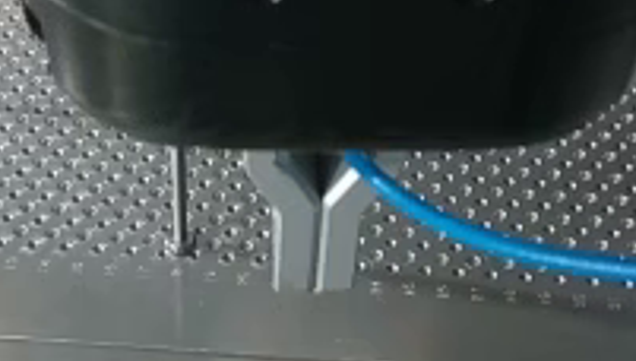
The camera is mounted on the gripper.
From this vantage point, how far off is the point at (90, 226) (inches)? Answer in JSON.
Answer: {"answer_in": 23.2}
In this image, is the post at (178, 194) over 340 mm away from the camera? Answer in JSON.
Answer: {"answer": true}
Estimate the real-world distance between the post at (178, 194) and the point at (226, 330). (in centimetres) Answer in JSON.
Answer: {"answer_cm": 8.9}
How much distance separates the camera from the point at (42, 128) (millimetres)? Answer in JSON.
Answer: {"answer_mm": 646}
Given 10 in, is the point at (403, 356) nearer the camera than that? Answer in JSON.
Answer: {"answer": false}
